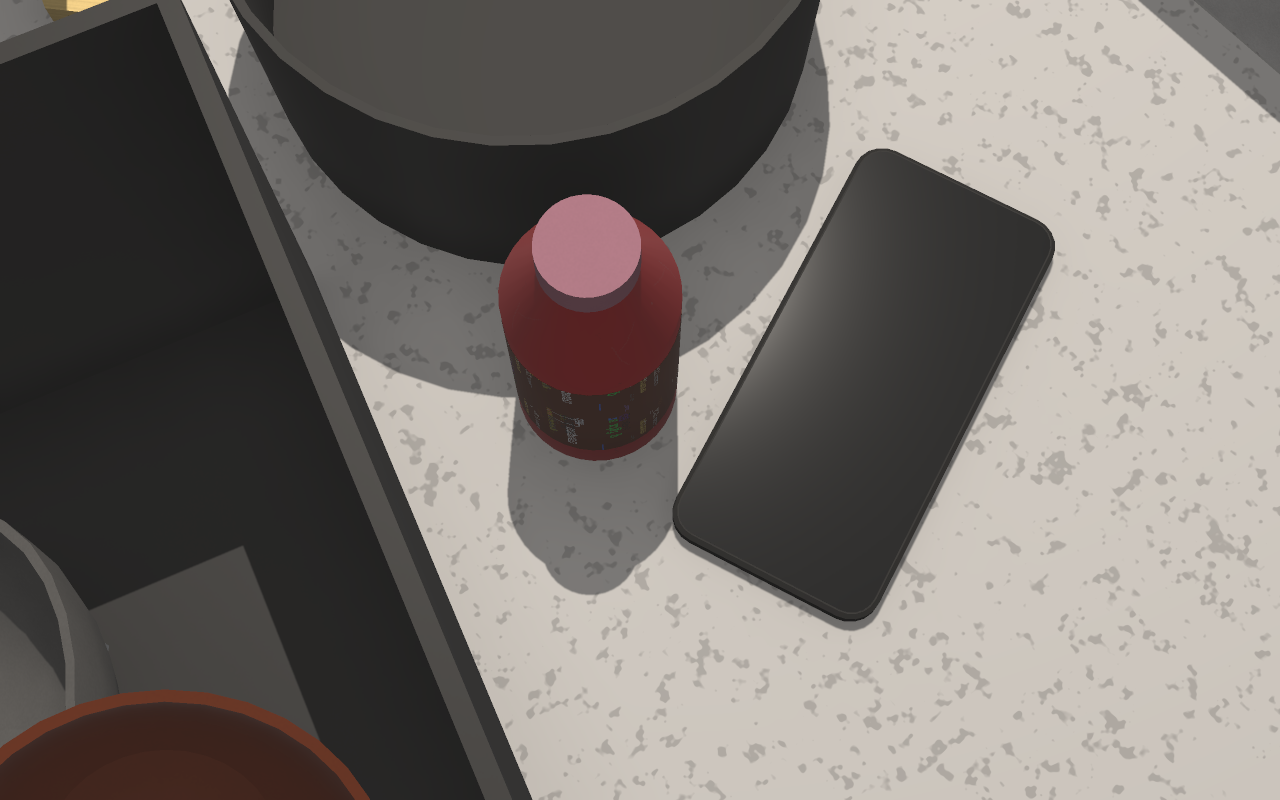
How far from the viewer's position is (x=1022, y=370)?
69.4 cm

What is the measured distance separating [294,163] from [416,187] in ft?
0.284

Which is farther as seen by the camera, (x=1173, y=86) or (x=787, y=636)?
(x=1173, y=86)

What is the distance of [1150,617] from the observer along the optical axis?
2.202 ft

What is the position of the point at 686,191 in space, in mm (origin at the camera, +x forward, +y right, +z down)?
(674, 15, -69)

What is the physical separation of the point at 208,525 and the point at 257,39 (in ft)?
0.543

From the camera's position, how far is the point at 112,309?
0.646 meters

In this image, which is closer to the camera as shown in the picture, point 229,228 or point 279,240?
point 279,240

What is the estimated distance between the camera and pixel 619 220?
56.1 centimetres

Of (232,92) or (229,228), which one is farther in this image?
(232,92)

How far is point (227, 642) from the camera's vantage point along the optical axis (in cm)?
66.6

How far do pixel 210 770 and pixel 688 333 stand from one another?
0.823ft

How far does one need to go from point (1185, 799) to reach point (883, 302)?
189 millimetres

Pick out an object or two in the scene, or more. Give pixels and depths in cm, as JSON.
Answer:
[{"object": "phone", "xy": [864, 384], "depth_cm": 68.4}]

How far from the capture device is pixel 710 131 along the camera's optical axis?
632 millimetres

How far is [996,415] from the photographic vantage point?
689 millimetres

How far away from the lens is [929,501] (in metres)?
0.675

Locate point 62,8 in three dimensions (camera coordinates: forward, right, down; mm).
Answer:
(711, -201, -136)
